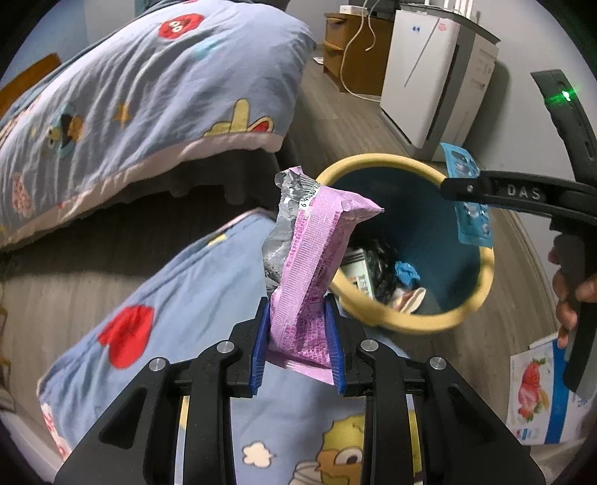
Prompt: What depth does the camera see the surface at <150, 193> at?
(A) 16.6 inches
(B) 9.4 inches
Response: A

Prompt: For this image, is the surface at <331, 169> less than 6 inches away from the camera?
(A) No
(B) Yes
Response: A

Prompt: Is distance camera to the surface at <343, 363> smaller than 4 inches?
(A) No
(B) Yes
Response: B

